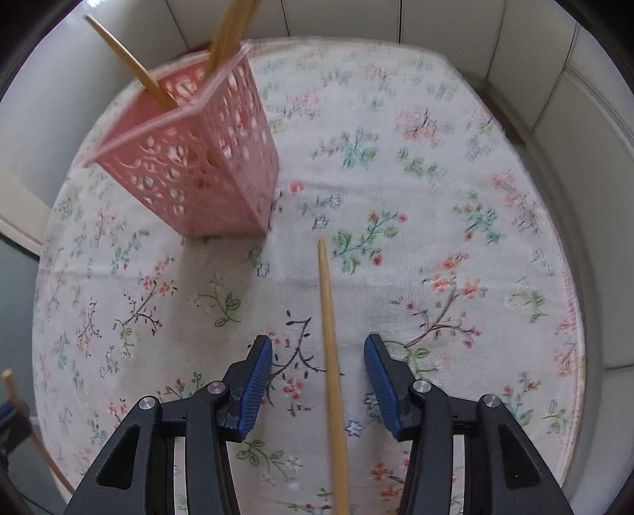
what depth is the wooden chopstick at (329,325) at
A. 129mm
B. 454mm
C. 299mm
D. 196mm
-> A. 129mm
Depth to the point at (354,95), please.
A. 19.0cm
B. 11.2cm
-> A. 19.0cm
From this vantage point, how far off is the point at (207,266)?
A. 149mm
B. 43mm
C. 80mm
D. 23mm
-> A. 149mm
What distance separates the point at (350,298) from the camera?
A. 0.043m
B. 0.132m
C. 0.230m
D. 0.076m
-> B. 0.132m
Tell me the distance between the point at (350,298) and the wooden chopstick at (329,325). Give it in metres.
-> 0.018m
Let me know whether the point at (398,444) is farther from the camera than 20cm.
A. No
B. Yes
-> A. No
